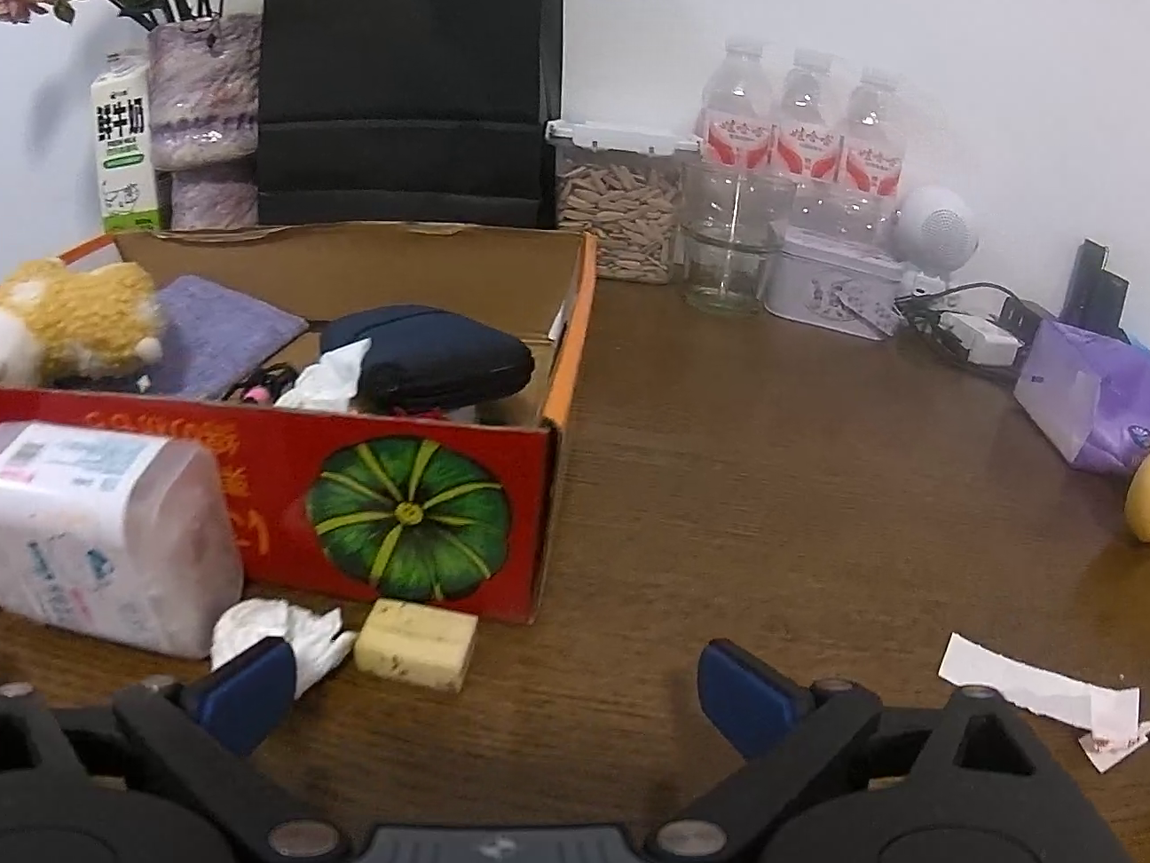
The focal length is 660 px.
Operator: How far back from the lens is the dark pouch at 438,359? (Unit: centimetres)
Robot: approximately 25.8 cm
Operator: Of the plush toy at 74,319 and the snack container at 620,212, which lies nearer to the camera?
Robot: the plush toy
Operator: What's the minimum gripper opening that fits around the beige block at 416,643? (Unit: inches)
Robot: approximately 1.3 in
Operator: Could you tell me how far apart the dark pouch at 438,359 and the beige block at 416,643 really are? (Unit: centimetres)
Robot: approximately 12.1 cm
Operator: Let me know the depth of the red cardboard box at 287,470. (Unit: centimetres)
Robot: approximately 18.0 cm
